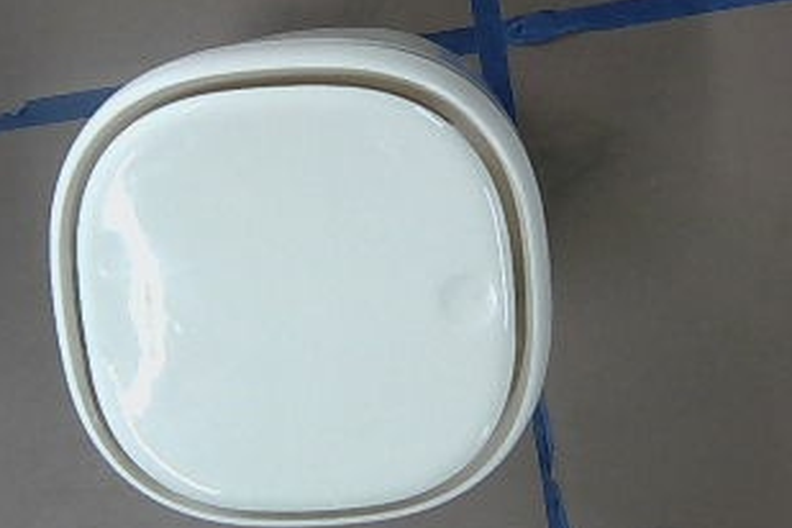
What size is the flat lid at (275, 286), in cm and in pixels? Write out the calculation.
Actual span ≈ 13.1 cm
Edges: (53, 314), (547, 252)
Span in pixels = √((547 − 53)² + (314 − 252)²) = 498 px
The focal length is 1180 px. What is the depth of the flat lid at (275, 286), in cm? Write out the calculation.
Depth = focal length × actual span ÷ span in pixels = 1180 × 13.1 ÷ 498 = 31.0 cm
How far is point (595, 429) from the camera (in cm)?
45.8
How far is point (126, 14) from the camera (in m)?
0.431
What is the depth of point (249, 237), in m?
0.304
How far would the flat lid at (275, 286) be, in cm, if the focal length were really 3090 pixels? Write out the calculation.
Depth = focal length × actual span ÷ span in pixels = 3090 × 13.1 ÷ 498 = 81.3 cm
